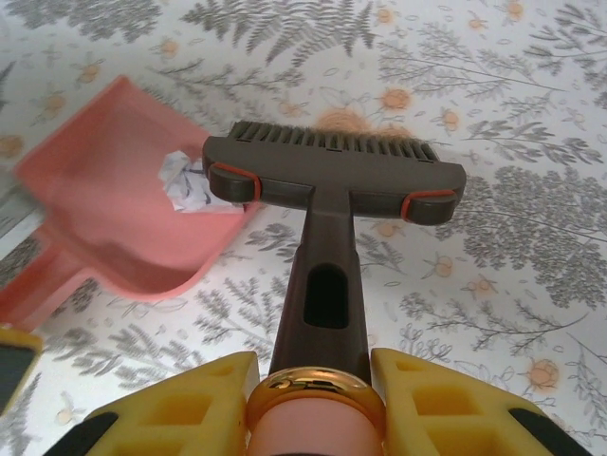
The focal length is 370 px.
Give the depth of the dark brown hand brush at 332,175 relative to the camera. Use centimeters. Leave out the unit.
18.2

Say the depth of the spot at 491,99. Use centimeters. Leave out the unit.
29.6

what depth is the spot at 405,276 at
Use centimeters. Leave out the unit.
25.3

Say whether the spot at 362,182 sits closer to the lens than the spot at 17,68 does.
Yes

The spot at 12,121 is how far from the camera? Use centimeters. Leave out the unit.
26.7

